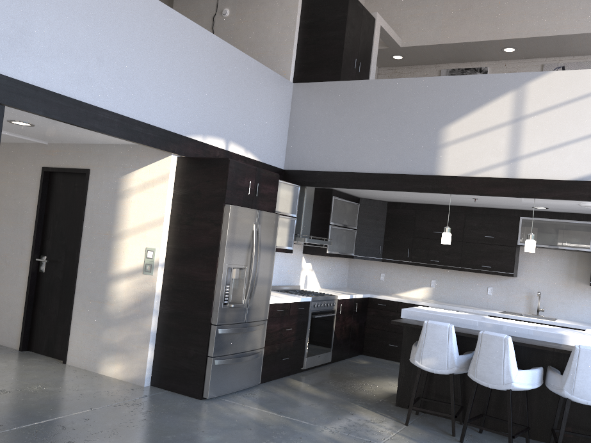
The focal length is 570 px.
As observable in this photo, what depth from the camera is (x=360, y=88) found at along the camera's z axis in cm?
672

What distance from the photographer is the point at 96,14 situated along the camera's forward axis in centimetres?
453

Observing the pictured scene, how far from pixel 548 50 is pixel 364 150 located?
3.48 meters

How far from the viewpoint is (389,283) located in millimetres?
8741

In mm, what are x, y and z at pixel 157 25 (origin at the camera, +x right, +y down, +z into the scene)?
(-1229, -1744, 5103)

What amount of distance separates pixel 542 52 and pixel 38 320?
24.6ft

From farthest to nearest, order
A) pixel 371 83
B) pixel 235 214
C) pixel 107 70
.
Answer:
pixel 371 83, pixel 235 214, pixel 107 70

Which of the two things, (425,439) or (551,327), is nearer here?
(425,439)

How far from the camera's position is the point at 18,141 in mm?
6425

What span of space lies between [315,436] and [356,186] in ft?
10.1

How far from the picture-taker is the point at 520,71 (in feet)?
27.7

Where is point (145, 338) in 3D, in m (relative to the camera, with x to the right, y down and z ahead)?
(-1.42, 1.10, 5.36)

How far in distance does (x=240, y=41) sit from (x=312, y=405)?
190 inches

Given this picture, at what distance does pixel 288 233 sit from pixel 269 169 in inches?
31.8

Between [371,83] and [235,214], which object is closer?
[235,214]

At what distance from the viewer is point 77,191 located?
609cm

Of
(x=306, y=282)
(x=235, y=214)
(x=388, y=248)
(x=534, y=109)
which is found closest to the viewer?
(x=235, y=214)

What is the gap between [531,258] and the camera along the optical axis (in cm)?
776

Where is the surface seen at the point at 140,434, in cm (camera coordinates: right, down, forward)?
(-111, 152, 406)

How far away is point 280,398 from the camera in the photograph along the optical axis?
213 inches

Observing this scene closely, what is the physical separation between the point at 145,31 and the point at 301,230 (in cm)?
306

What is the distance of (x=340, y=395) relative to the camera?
18.8 ft

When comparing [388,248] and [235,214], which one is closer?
[235,214]
